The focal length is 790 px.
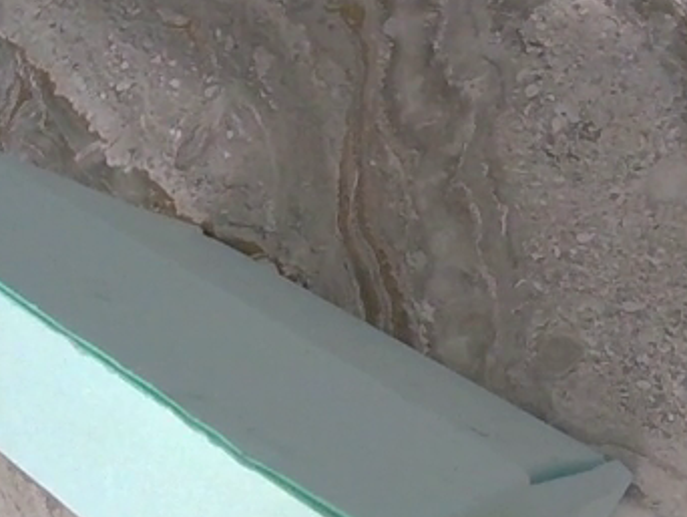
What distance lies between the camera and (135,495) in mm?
123

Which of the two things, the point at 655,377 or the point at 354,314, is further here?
the point at 354,314

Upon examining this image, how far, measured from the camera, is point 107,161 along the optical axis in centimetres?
29.2

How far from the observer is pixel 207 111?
276mm

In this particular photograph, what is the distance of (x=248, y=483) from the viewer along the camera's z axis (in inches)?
4.34

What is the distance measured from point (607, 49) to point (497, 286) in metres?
0.07

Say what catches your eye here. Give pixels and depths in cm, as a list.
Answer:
- box [185,383]: 10.3 cm

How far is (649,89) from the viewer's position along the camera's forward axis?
0.685 feet

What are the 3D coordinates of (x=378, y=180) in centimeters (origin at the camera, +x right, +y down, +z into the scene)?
(1.1, -2.3, 24.1)

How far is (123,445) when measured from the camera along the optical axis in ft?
0.41

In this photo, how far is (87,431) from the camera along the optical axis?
128 millimetres

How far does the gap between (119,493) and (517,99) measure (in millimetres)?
156

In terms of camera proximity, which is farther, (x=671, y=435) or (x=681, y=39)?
(x=681, y=39)

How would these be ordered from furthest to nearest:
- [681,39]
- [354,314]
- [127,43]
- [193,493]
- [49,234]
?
[127,43] → [354,314] → [681,39] → [49,234] → [193,493]

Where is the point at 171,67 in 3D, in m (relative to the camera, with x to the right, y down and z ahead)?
(-0.058, -0.065, 0.286)

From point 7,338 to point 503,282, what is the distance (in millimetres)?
128

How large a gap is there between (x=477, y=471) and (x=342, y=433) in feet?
0.06

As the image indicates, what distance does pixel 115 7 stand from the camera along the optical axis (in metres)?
0.30
